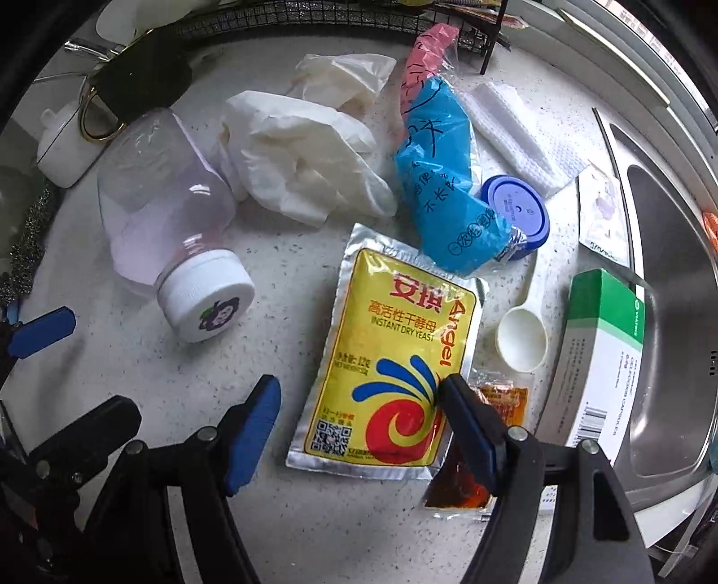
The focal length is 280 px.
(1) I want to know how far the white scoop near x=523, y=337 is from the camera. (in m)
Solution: Roughly 0.109 metres.
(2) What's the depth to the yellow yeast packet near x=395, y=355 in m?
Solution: Roughly 0.098 metres.
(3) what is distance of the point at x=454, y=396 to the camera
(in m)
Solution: Roughly 0.092 metres.
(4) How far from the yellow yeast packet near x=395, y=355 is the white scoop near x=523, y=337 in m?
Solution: Roughly 0.062 metres.
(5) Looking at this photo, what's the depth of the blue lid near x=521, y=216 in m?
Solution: Roughly 0.115 metres.
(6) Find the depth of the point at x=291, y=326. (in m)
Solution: Roughly 0.107 metres.
